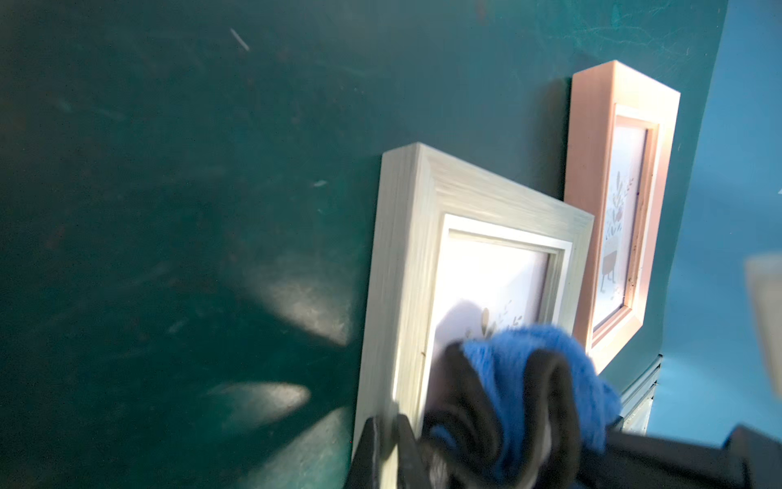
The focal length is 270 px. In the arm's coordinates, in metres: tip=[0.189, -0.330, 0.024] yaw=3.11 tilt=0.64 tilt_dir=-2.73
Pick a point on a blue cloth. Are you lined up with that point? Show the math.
Blue cloth: pixel (498, 355)
Going straight down, the gripper lands at: (387, 406)
Offset right in the picture: about 0.053 m
Offset up in the picture: about 0.004 m
Picture right, in the arm's axes = (cos(yaw), sin(yaw)) = (cos(3.11), sin(3.11)) = (-1.000, 0.032)
Picture up, in the arm's axes = (-sin(yaw), cos(yaw)) = (-0.032, -1.000)
Move = offset right * picture right + offset up * picture up = 0.053 * (-1.000, 0.032) + 0.004 * (-0.032, -1.000) = (-0.053, -0.002) m
New position = tip + move = (0.189, -0.330) + (-0.053, -0.002) = (0.136, -0.332) m
Distance to move = sqrt((-0.053)^2 + (-0.002)^2) = 0.053 m
Lined up (within 0.02 m)? 0.053 >= 0.02, so no
